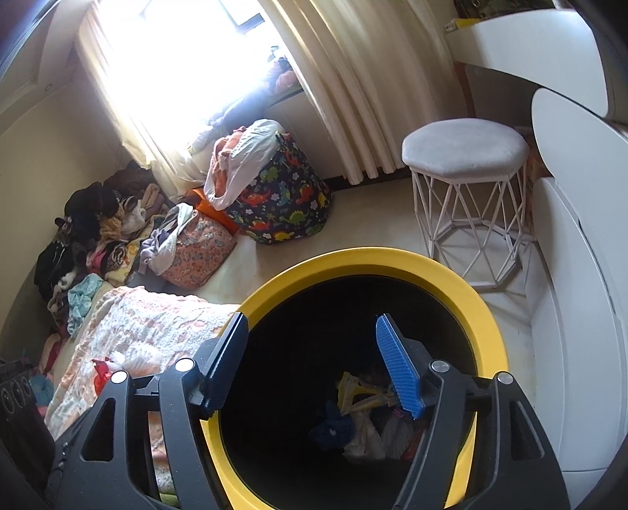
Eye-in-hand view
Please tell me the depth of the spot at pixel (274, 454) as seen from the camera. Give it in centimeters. 20.0 cm
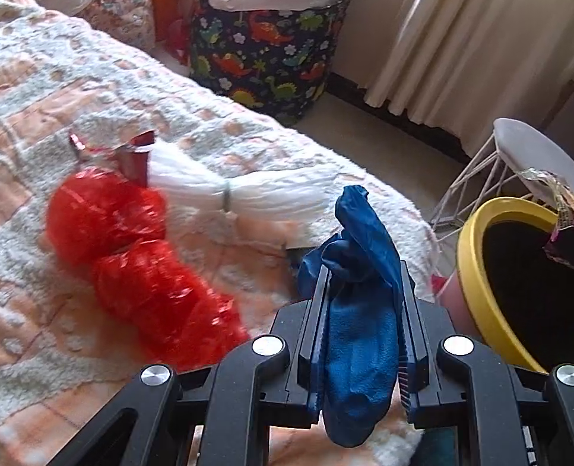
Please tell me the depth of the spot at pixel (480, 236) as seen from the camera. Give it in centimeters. 30.4 cm
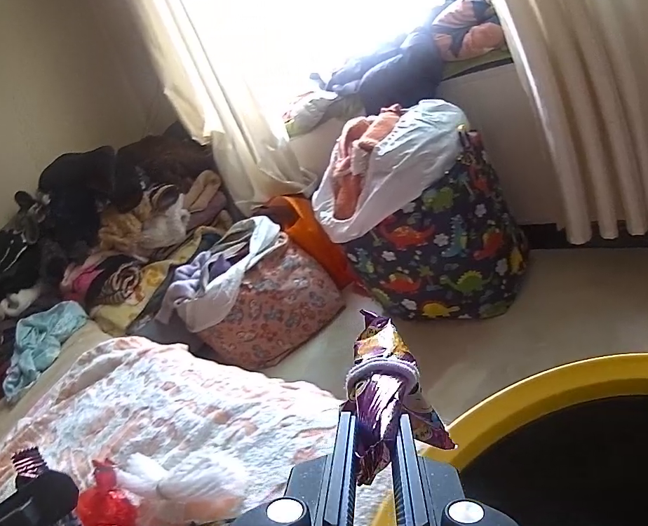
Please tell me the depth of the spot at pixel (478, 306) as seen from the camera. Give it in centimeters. 114.2 cm
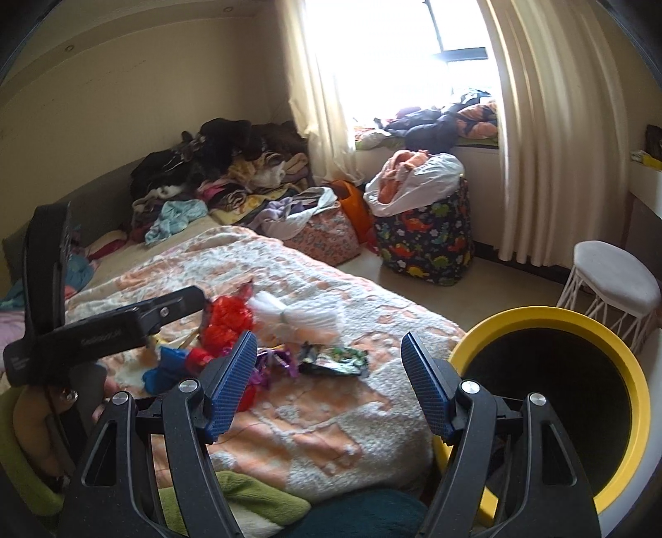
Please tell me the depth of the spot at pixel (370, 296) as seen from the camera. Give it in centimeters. 36.7 cm
